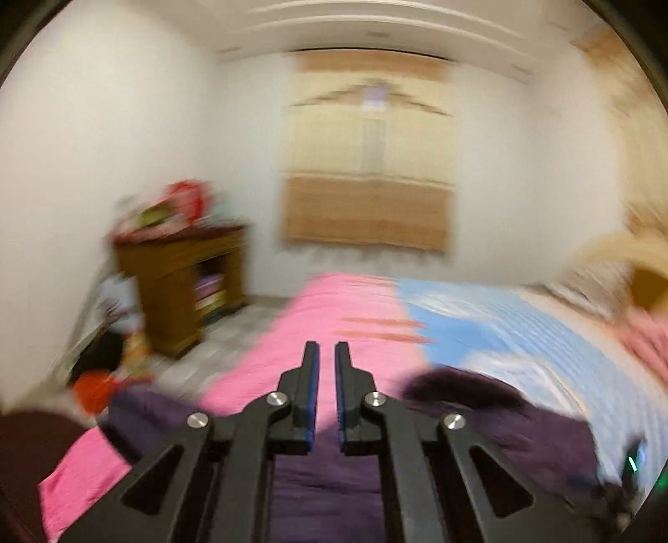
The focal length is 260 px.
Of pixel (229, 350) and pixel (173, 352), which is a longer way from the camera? Pixel (229, 350)
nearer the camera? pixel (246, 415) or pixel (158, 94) Pixel (246, 415)
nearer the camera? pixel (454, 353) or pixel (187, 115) Pixel (454, 353)
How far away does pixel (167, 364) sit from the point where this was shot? 1.28m
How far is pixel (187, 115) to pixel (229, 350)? 2.01m
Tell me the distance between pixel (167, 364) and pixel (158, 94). 1.96m
